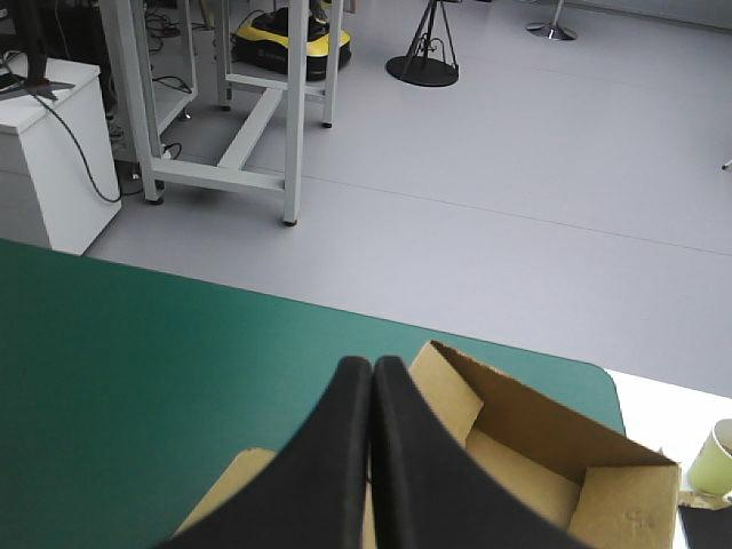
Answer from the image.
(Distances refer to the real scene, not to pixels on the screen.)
The point at (97, 455) from the point at (494, 253), distance?

Roughly 1.36 m in a straight line.

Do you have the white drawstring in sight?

No.

Camera distance of the pale green cup?

Close to 0.65 m.

Is the camera more than 0.93 m away from the point at (25, 227)?

Yes.

